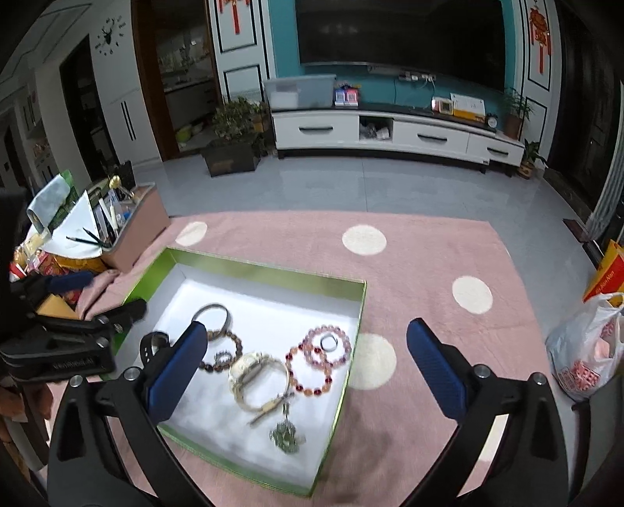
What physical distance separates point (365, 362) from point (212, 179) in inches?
67.33

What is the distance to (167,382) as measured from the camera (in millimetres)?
67

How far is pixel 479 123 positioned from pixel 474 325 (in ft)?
6.256

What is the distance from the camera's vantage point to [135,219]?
14.66 inches

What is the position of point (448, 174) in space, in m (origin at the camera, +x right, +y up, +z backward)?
(1.012, 0.565, -1.460)

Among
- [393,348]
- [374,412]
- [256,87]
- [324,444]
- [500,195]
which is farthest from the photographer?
[256,87]

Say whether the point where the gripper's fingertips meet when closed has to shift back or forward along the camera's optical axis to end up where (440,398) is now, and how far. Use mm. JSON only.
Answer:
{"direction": "back", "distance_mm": 59}

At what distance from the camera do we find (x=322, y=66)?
141.9 cm

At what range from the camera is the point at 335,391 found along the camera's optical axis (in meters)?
0.219

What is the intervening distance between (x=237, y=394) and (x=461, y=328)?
277mm

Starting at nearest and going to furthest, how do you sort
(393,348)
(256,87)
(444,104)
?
(393,348)
(444,104)
(256,87)

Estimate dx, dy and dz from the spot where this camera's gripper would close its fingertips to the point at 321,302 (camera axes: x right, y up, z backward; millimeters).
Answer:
(14, -21, -146)

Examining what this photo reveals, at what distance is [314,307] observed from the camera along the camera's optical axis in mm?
289

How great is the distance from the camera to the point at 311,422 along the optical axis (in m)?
0.197

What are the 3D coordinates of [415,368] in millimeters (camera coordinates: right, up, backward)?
(120, -129, -228)

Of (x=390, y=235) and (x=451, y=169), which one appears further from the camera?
(x=451, y=169)

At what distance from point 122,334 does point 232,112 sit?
5.832 feet

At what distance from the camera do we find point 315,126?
1.499 metres

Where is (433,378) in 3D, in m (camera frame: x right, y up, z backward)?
(0.051, -0.052, -0.079)

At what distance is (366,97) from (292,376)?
1941mm

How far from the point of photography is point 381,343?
25.6 cm

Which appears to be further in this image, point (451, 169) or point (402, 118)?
point (451, 169)

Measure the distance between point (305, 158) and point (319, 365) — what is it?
1.687 m

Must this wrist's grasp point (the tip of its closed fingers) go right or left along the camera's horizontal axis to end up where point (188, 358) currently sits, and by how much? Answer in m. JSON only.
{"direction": "left", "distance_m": 0.053}

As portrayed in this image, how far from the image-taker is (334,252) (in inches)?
14.61

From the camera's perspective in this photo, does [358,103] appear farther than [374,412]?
Yes

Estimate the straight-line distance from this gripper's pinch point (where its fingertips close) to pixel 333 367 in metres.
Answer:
0.143
